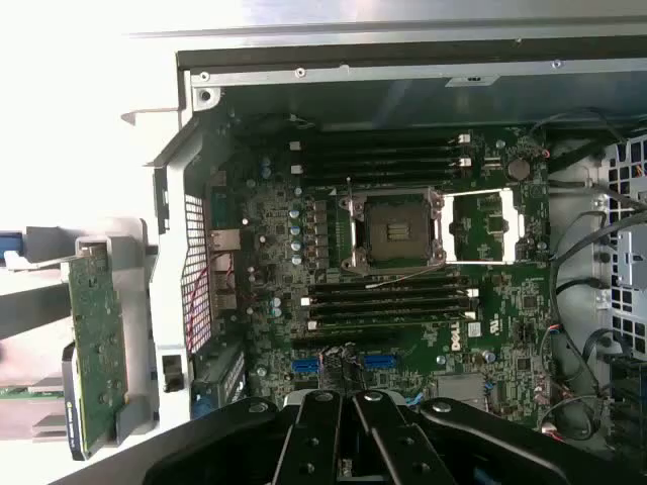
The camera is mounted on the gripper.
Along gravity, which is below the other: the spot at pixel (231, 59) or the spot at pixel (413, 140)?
the spot at pixel (413, 140)
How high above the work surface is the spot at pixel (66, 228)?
0.0cm
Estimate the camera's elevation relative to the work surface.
37.4cm
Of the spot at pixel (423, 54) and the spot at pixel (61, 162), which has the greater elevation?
the spot at pixel (423, 54)
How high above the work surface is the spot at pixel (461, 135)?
2.6cm
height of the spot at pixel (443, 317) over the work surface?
1.9cm
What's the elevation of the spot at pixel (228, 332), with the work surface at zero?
2.9cm
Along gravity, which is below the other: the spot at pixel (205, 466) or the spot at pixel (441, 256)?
the spot at pixel (441, 256)
